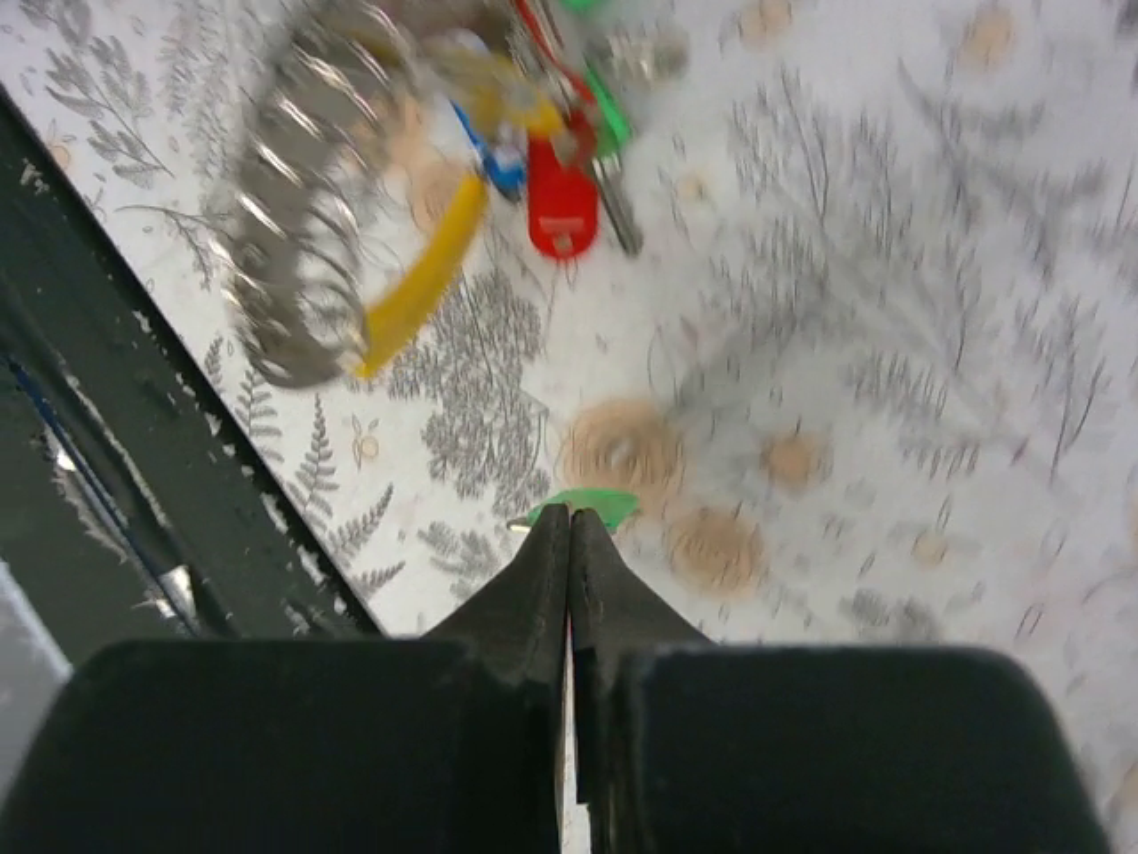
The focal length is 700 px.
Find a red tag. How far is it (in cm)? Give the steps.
Position in the image: (562, 203)
Opposite edges: (528, 199), (598, 199)
Size in pixels = 598 − 528 = 70 px
Actual size ≈ 2.2 cm
Distance from the camera = focal length × actual size ÷ size in pixels = 700 × 2.2 ÷ 70 = 22.0 cm
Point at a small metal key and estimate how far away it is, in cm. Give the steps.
Position in the image: (601, 168)
Opposite edges: (600, 155), (632, 257)
Size in pixels = √((632 − 600)² + (257 − 155)²) = 107 px
Actual size ≈ 3.3 cm
Distance from the camera = focal length × actual size ÷ size in pixels = 700 × 3.3 ÷ 107 = 21.6 cm
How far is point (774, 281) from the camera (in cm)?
21.3
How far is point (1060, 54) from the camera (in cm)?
19.2
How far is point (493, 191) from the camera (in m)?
0.23
